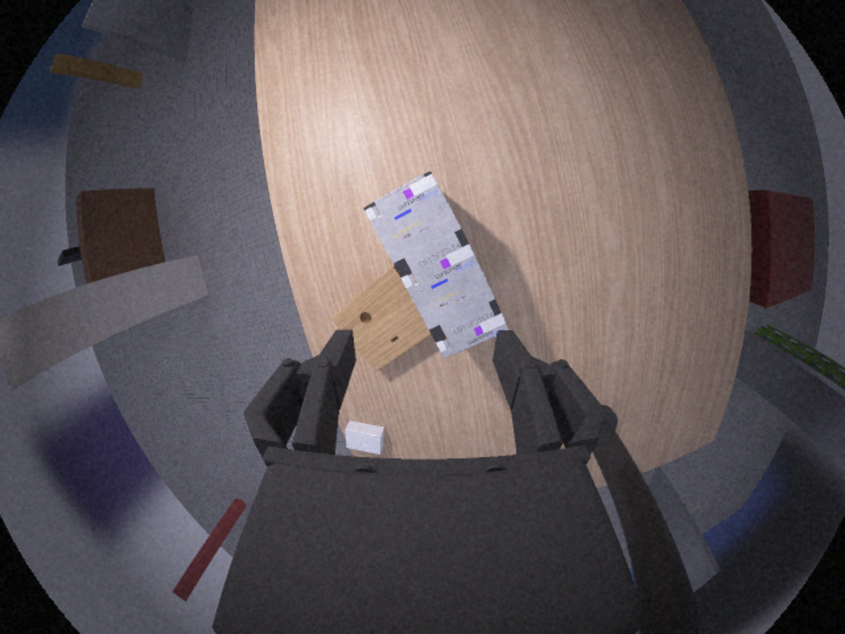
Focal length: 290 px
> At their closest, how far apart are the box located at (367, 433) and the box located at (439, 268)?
23 centimeters
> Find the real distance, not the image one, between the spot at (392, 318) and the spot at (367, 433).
22 centimeters
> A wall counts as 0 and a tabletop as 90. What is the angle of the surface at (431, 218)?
90 degrees
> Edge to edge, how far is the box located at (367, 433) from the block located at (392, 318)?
13 centimeters
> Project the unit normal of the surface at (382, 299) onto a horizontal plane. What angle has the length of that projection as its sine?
0 degrees
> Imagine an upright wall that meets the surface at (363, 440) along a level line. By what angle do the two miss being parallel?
89 degrees
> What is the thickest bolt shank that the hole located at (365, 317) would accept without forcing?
2 centimeters
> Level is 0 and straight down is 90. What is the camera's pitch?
71 degrees
